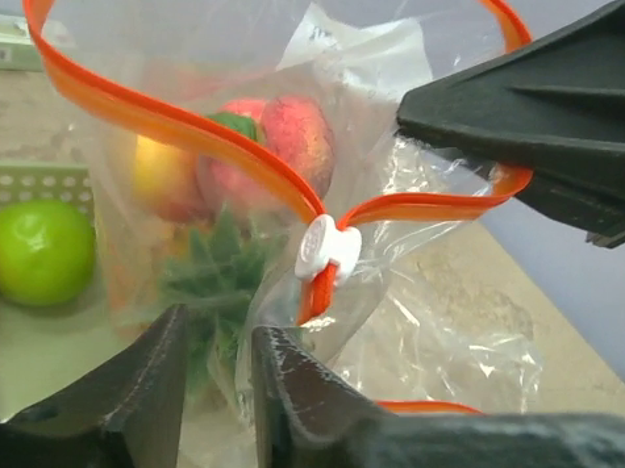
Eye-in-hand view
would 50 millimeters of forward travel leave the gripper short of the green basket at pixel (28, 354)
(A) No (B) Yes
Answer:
B
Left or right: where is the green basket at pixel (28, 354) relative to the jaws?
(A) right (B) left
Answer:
B
